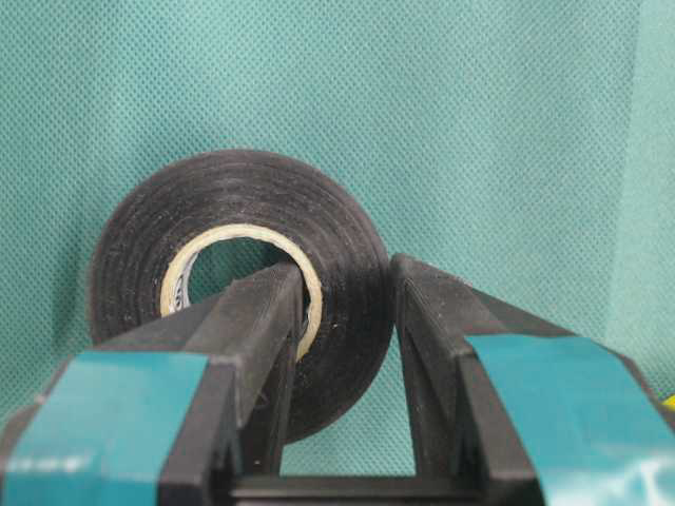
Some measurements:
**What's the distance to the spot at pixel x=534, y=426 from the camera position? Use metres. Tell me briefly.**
Maybe 0.075 m.

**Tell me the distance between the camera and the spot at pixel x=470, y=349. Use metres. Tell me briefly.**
Roughly 0.093 m.

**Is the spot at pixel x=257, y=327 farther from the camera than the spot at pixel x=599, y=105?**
No

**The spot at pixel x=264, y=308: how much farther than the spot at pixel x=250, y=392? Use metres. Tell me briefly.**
By about 0.020 m.

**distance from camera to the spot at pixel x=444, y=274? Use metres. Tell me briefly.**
It's roughly 0.137 m from the lens.

